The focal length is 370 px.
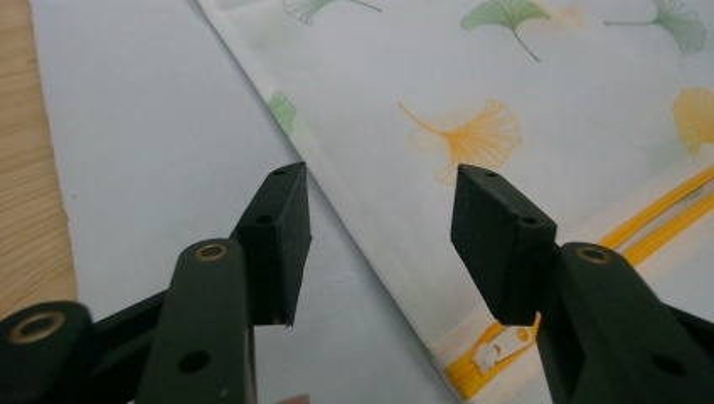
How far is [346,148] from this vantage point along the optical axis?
7.30 inches

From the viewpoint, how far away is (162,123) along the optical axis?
0.187 m

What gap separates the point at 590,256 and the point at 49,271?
0.194 meters

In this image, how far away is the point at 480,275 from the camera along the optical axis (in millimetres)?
96

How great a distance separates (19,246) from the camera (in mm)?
156

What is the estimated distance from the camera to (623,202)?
17.6cm

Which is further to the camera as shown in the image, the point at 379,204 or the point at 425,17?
the point at 425,17

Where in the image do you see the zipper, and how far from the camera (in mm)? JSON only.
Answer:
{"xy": [666, 219], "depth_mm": 172}

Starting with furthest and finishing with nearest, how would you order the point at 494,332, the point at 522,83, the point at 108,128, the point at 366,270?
the point at 522,83
the point at 108,128
the point at 366,270
the point at 494,332

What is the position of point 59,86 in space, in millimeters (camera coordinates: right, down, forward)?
(-161, -63, 197)

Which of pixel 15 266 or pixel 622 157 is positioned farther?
pixel 622 157

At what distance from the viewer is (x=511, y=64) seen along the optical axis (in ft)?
0.713

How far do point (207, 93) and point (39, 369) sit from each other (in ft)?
0.568

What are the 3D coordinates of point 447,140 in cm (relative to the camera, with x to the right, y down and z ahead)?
(4.6, -3.2, 18.9)

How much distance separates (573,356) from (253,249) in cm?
6.6

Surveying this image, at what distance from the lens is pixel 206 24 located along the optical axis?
0.736ft

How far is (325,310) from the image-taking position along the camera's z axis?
5.84 inches

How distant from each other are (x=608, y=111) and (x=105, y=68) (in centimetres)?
28.4
